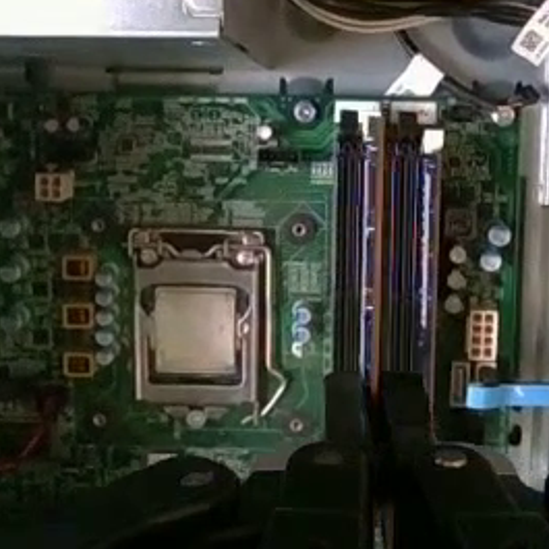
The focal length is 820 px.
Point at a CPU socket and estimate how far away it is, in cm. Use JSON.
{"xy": [199, 280], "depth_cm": 30.2}
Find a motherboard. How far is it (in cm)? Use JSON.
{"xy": [127, 270], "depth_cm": 30.5}
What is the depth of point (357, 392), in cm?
15.1
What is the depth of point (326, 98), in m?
0.300
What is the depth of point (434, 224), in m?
0.281
